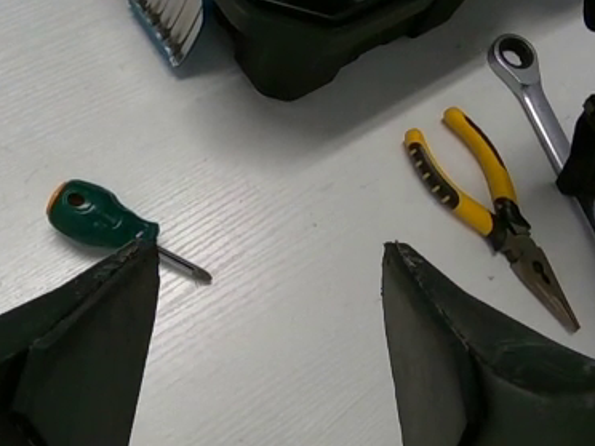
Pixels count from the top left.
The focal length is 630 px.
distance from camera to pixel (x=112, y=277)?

11.6 cm from the camera.

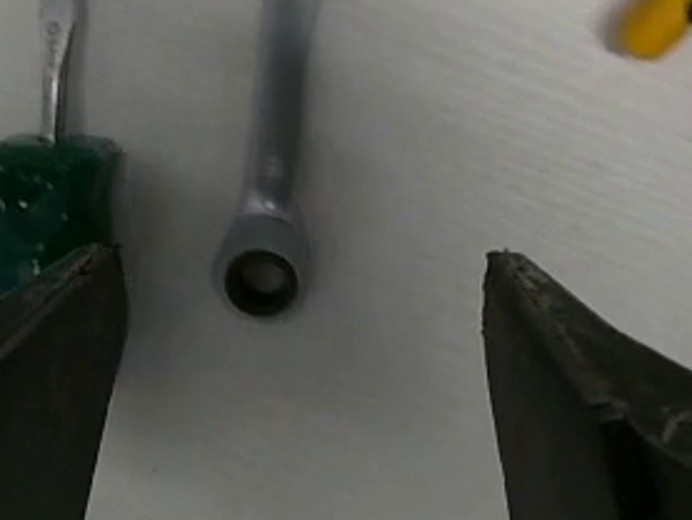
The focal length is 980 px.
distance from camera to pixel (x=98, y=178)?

20.2 cm from the camera.

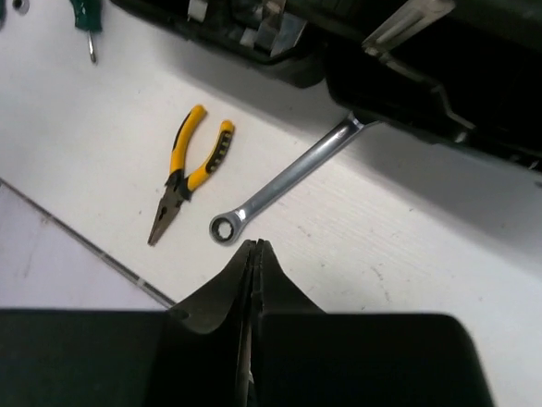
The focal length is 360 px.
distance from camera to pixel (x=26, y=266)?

47.9 cm from the camera.

